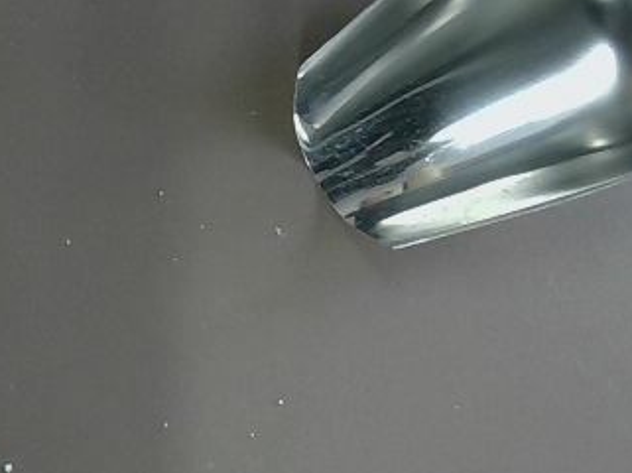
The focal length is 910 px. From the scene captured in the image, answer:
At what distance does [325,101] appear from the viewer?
1.023 ft

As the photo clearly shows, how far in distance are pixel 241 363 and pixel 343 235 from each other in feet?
0.197

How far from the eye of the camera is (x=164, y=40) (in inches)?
12.73

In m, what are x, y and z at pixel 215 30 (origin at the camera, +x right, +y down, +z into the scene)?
(-0.035, -0.072, 0.323)

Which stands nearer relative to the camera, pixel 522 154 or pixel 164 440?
pixel 522 154

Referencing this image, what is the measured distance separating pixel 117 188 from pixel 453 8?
0.133 m

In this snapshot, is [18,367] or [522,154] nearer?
[522,154]

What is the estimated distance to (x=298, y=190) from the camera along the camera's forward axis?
328mm

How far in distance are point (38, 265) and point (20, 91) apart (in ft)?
0.201

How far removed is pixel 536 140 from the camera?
303 mm

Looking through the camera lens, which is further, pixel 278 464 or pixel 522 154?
pixel 278 464

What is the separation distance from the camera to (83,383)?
1.098 ft

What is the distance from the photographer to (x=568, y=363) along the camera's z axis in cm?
33.3

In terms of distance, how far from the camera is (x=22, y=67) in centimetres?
32.5

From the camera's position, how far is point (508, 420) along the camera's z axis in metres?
0.335

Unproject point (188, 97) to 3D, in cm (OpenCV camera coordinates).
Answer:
(-4.5, -4.9, 32.5)

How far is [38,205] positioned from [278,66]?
0.099 meters

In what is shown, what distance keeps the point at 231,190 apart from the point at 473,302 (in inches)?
3.82

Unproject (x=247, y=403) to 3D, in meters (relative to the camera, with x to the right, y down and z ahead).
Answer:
(-0.025, 0.061, 0.335)

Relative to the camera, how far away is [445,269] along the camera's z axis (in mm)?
330

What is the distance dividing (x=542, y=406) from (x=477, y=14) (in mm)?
145
